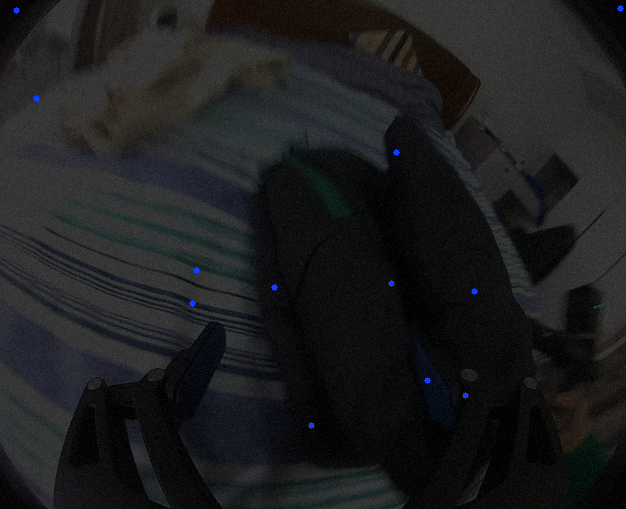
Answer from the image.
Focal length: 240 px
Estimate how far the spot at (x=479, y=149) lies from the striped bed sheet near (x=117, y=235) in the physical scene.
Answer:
194.3 centimeters
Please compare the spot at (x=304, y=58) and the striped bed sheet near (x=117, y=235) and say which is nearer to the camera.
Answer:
the striped bed sheet near (x=117, y=235)
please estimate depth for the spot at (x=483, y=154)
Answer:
125.3 centimeters
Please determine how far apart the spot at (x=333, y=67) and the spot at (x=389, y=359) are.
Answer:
128.0 centimeters
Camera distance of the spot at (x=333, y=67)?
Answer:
90.9 centimeters
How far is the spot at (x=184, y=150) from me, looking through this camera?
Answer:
26.4 centimeters
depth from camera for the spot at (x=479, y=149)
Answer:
128.8 centimeters
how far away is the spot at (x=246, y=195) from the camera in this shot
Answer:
26.5 centimeters
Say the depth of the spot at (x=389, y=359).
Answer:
9.2 centimeters
